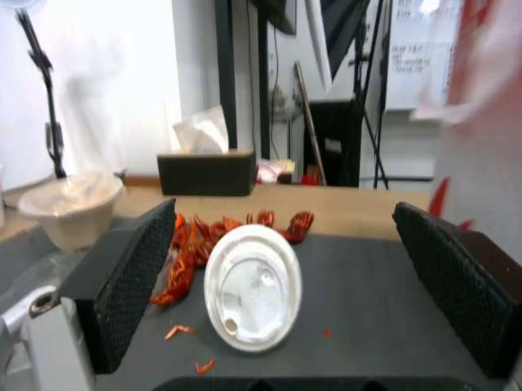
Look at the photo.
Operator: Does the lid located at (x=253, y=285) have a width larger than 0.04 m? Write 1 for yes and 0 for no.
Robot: 1
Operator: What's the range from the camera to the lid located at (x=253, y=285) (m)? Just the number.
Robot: 0.234
